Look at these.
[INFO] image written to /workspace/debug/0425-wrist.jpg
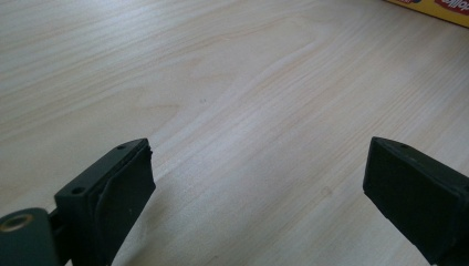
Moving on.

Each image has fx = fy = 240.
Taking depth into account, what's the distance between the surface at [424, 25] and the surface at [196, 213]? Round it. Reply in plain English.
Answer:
In the real scene, the surface at [424, 25] and the surface at [196, 213] are separated by 25 cm, point to point.
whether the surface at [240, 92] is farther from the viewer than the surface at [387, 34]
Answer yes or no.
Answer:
No
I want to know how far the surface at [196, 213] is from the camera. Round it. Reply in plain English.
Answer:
Along the camera's viewing axis, the surface at [196, 213] is 11 cm out.
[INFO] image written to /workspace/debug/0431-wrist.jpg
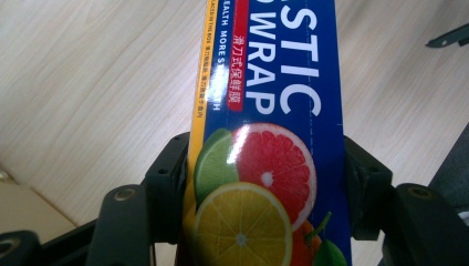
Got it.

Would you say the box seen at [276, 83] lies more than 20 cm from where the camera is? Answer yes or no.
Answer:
No
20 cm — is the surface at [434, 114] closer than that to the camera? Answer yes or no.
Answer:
No
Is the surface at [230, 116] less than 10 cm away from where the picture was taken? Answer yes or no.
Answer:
Yes
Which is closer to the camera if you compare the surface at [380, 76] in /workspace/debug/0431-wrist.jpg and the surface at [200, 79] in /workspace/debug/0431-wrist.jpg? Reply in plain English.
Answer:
Measured from the camera, the closer of the surface at [380, 76] in /workspace/debug/0431-wrist.jpg and the surface at [200, 79] in /workspace/debug/0431-wrist.jpg is the surface at [200, 79] in /workspace/debug/0431-wrist.jpg.
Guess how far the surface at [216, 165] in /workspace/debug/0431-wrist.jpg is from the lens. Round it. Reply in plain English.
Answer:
The distance between the lens and the surface at [216, 165] in /workspace/debug/0431-wrist.jpg is 8 cm.
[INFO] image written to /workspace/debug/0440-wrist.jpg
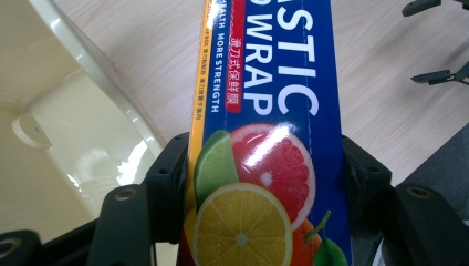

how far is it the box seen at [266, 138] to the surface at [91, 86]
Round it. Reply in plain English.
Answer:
The Euclidean distance from the box seen at [266, 138] to the surface at [91, 86] measures 34 cm.
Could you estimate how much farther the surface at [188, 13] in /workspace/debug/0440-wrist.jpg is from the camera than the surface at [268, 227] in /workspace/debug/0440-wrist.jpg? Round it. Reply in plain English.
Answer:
The extra depth of the surface at [188, 13] in /workspace/debug/0440-wrist.jpg over the surface at [268, 227] in /workspace/debug/0440-wrist.jpg is 29 cm.
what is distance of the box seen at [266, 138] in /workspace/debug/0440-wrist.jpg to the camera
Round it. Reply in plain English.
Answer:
From where the picture was taken, the box seen at [266, 138] in /workspace/debug/0440-wrist.jpg is about 8 cm away.
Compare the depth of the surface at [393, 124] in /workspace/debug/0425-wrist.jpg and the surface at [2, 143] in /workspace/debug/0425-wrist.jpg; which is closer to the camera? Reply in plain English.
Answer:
From the camera's viewpoint, the closer of the surface at [393, 124] in /workspace/debug/0425-wrist.jpg and the surface at [2, 143] in /workspace/debug/0425-wrist.jpg is the surface at [2, 143] in /workspace/debug/0425-wrist.jpg.
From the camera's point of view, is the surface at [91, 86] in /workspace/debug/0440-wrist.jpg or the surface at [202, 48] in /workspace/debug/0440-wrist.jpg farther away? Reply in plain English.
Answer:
Comparing how far the surface at [202, 48] in /workspace/debug/0440-wrist.jpg and the surface at [91, 86] in /workspace/debug/0440-wrist.jpg are from the camera, the farther is the surface at [91, 86] in /workspace/debug/0440-wrist.jpg.
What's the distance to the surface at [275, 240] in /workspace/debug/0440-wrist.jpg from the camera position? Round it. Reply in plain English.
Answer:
Relative to the camera, the surface at [275, 240] in /workspace/debug/0440-wrist.jpg sits at a depth of 8 cm.
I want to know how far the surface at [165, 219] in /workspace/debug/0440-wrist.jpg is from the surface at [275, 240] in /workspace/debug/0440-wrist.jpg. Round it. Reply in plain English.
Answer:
The distance from the surface at [165, 219] in /workspace/debug/0440-wrist.jpg to the surface at [275, 240] in /workspace/debug/0440-wrist.jpg is 4 cm.
